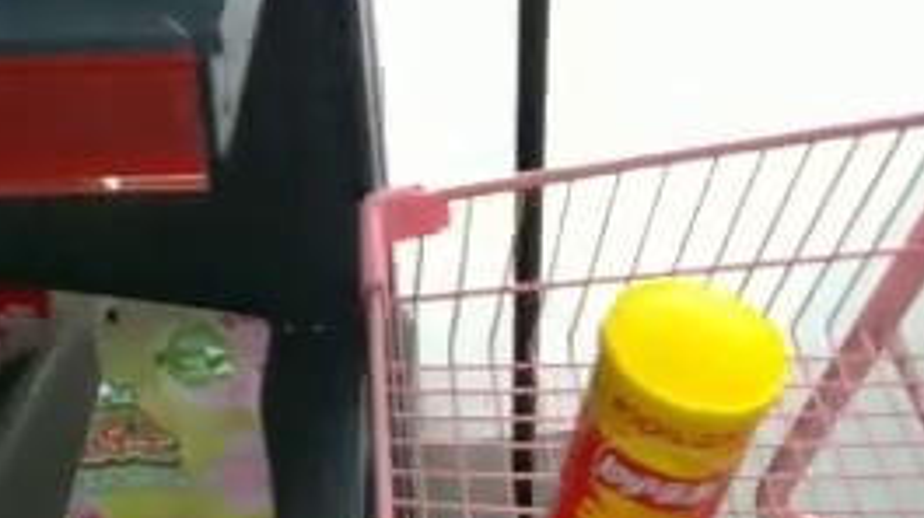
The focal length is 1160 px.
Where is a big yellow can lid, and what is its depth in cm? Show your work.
Pixel: (694, 348)
Edges: (613, 311), (779, 394)
Size in pixels = √((779 − 613)² + (394 − 311)²) = 186 px
Real size ≈ 6.5 cm
Depth = focal length × real size ÷ size in pixels = 1160 × 6.5 ÷ 186 = 40.5 cm
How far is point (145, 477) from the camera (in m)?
0.63
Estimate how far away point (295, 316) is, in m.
0.83
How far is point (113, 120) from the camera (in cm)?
34.8
